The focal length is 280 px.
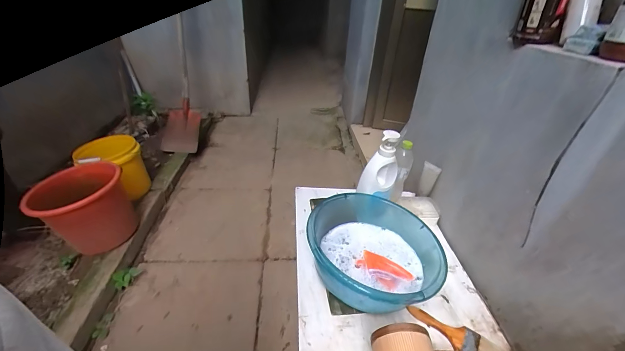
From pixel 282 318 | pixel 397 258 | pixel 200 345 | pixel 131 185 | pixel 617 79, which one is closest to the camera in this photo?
pixel 617 79

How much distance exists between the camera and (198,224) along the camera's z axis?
1.388 metres

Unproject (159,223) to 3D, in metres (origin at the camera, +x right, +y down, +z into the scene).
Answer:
(-0.719, 0.228, 1.332)

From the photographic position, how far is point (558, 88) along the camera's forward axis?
0.525 m

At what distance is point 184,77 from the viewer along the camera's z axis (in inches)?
73.29

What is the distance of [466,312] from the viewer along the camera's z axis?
65.6 cm

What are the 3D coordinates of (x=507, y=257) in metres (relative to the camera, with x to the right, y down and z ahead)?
(0.435, 0.182, 0.630)

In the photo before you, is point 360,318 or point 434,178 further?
point 434,178

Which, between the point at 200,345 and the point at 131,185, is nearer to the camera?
the point at 200,345

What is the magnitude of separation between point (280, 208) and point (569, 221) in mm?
1202

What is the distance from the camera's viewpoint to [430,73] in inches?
40.52

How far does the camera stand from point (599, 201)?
1.446 feet

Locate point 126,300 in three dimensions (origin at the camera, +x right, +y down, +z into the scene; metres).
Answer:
(-0.671, 0.451, 1.019)

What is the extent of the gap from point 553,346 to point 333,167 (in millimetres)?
1439

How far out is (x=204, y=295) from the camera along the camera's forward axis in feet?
3.417

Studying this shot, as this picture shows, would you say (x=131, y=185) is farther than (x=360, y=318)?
Yes

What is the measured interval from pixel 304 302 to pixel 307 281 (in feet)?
0.160

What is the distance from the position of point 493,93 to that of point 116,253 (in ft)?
4.509

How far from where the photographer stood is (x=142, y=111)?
2.011m

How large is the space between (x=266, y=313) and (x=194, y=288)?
293 mm

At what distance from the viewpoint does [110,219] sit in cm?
106.9

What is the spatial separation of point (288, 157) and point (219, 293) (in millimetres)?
895

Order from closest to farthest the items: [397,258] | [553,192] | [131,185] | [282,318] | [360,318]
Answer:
[553,192]
[360,318]
[397,258]
[282,318]
[131,185]
